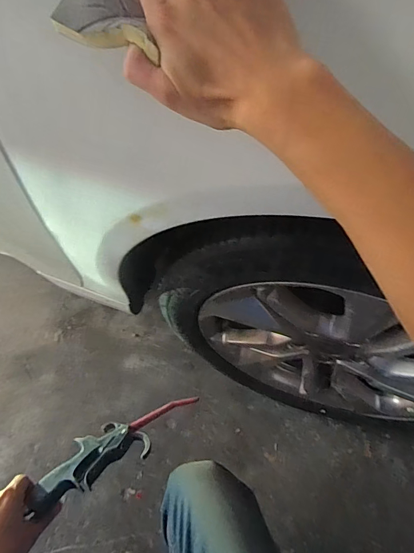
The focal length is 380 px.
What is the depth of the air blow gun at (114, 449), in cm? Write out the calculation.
Opposite edges: (28, 496), (198, 397)
Real size ~ 26.7 cm
Size in the image = sqrt((198 - 28)**2 + (496 - 397)**2) = 197 px
Distance = focal length * real size / size in the image = 380 * 26.7 / 197 = 51.5 cm
